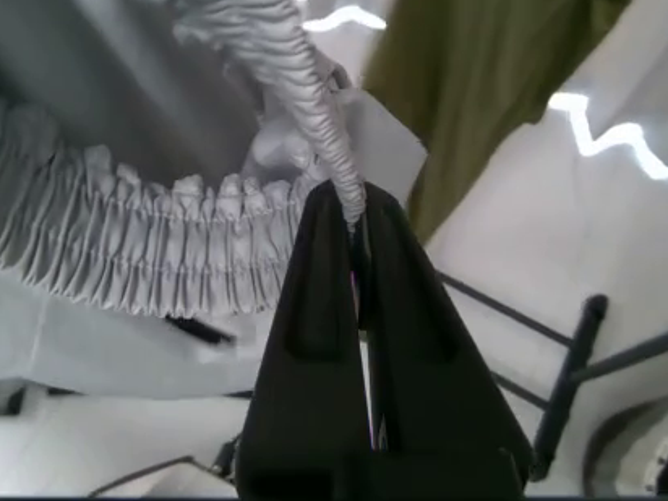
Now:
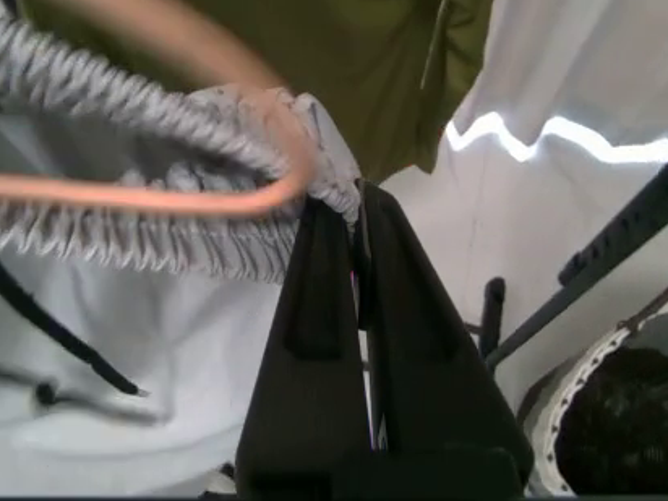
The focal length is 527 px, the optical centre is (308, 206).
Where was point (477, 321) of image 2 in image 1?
[570, 335]
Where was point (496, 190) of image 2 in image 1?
[620, 204]
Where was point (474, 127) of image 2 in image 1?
[609, 134]
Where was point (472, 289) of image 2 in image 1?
[570, 302]
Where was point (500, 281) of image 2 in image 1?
[602, 298]
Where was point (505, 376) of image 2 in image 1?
[586, 397]
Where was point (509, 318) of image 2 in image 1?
[608, 339]
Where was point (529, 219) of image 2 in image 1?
[649, 242]
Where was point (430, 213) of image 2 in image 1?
[543, 213]
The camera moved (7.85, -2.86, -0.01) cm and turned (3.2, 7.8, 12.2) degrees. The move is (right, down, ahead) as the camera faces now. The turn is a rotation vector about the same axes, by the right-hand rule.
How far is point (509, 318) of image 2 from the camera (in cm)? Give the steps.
In image 1: (608, 339)
Lens distortion: small
Without the rotation = (608, 339) rotated by (-3.2, -7.8, -12.2) degrees = (545, 305)
Disparity in x = 545 - 509 = 36 px
Pixels from centre = 545 - 308 = 237 px
Depth = (focal length * move right - pixels from centre * move ahead) / disparity = (527 * 7.85 - 237 * (-0.01)) / 36 = (4136.95 - (-2.37)) / 36 = 4139.32 / 36 = 115.0 cm
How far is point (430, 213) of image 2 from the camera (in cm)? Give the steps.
In image 1: (543, 213)
Lens distortion: small
Without the rotation = (543, 213) rotated by (-3.2, -7.8, -12.2) degrees = (461, 201)
Disparity in x = 461 - 430 = 31 px
Pixels from centre = 461 - 308 = 153 px
Depth = (focal length * move right - pixels from centre * move ahead) / disparity = (527 * 7.85 - 153 * (-0.01)) / 31 = (4136.95 - (-1.53)) / 31 = 4138.48 / 31 = 133.5 cm
